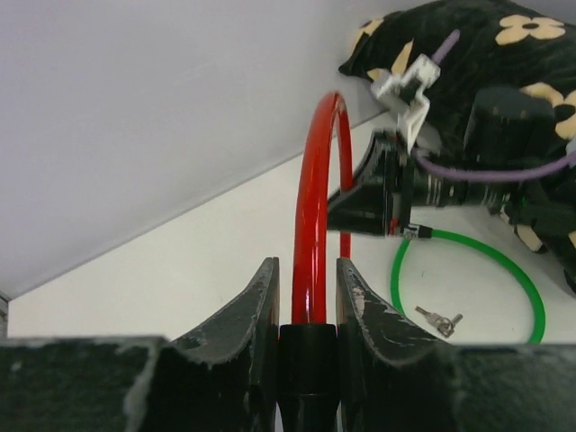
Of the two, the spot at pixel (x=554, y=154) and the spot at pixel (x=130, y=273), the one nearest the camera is the spot at pixel (x=554, y=154).
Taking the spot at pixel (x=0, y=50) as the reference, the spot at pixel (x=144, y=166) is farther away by 179 mm.
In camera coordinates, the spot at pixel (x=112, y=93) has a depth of 642 mm.
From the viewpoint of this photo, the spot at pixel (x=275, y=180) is 797 mm away.
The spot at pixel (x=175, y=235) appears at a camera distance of 748 mm.
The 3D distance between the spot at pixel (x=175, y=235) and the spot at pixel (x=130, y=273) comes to 101 mm.
